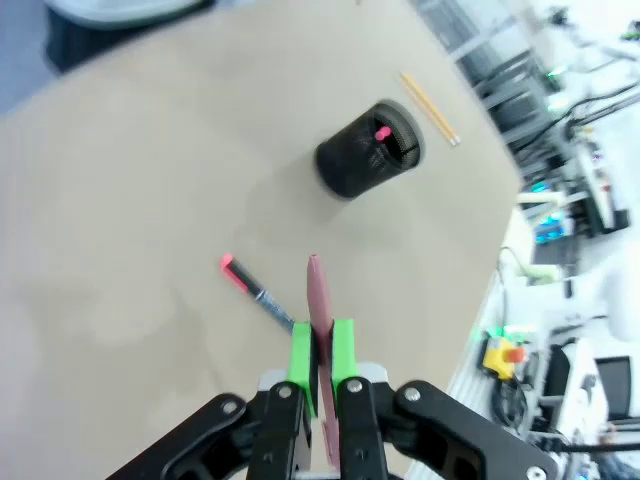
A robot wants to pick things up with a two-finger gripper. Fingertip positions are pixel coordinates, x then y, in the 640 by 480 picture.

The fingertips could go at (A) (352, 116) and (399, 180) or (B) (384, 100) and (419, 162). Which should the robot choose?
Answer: A

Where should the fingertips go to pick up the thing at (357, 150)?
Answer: [[359, 110], [400, 178]]

